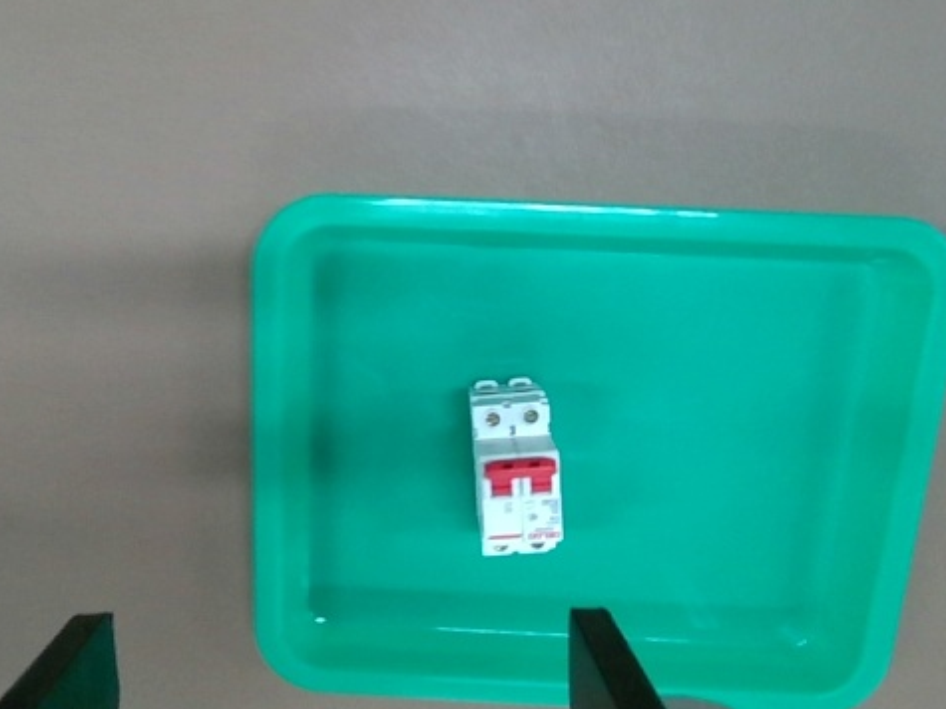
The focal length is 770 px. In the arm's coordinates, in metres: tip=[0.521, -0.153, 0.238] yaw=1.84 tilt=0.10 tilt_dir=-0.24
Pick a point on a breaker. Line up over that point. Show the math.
Breaker: at (514, 496)
Spot straight below the gripper: (391, 363)
Gap right in the picture ≈ 0.058 m
Gap up in the picture ≈ -0.046 m
Picture right, in the arm's axes = (cos(yaw), sin(yaw)) = (cos(1.84), sin(1.84)) = (-0.266, 0.964)
Picture up, in the arm's axes = (-sin(yaw), cos(yaw)) = (-0.964, -0.266)
Move = gap right × picture right + gap up × picture up = 0.058 × (-0.266, 0.964) + (-0.046) × (-0.964, -0.266) = (0.029, 0.068) m
New position = tip + move = (0.521, -0.153) + (0.029, 0.068) = (0.550, -0.085) m
Length of the move = √(0.029² + 0.068²) = 0.074 m
Lined up to begin with (within 0.02 m)? 0.074 ≥ 0.02, so no
